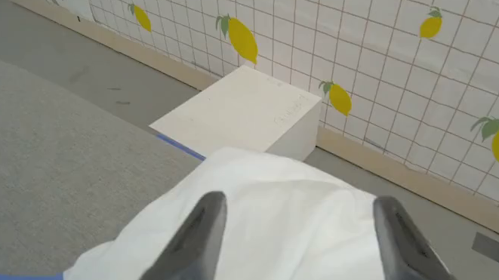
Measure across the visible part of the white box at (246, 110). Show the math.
Real size ≈ 29.8 cm
Endpoints: (176, 107), (318, 115)
Apparent size = √((318 − 176)² + (115 − 107)²) = 142 px
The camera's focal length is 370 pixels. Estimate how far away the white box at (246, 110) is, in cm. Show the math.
Depth = focal length × real size ÷ apparent size = 370 × 29.8 ÷ 142 = 77.6 cm
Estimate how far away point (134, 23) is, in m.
1.018
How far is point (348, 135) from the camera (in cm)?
82.9
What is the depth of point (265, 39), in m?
0.801
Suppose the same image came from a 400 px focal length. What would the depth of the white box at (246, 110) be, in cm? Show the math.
Depth = focal length × real size ÷ apparent size = 400 × 29.8 ÷ 142 = 83.9 cm
